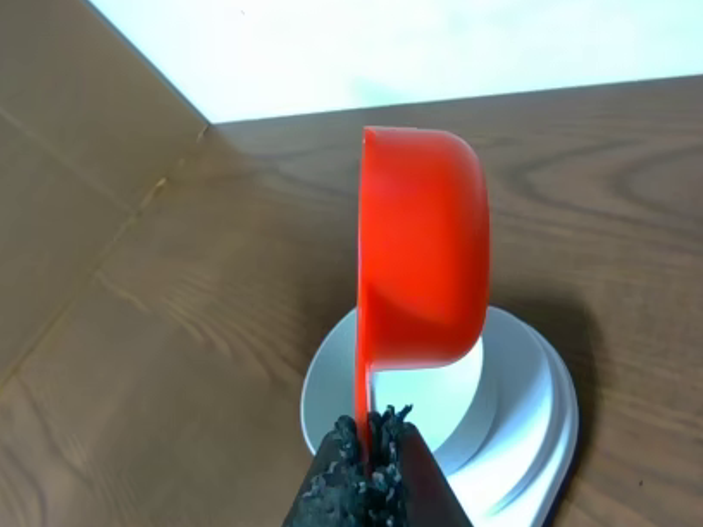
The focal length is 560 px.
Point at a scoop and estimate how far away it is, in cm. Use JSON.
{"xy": [421, 190], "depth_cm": 10.3}
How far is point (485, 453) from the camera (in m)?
0.301
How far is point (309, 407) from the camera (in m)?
0.338
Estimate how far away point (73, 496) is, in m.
0.588
